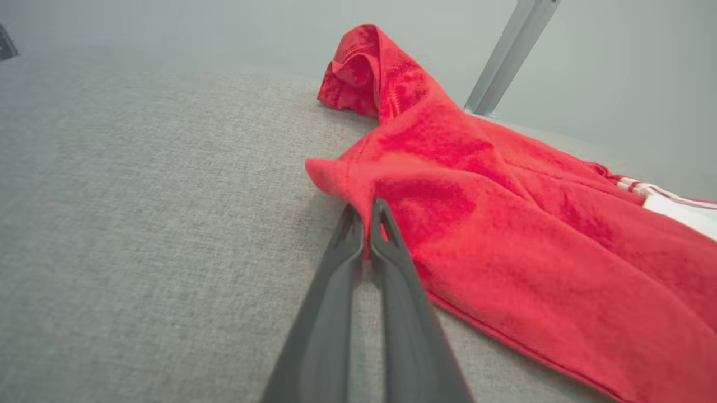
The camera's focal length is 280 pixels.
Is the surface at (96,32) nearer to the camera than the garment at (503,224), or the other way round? the garment at (503,224)
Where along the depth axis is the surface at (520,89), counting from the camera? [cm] Maybe 57.2 cm.
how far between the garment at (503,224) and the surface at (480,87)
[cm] Roughly 51.9 cm.
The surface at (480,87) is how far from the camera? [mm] I'd estimate 568 mm.
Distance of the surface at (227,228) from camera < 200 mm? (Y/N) Y
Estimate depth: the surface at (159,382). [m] Roughly 0.092 m from the viewpoint.
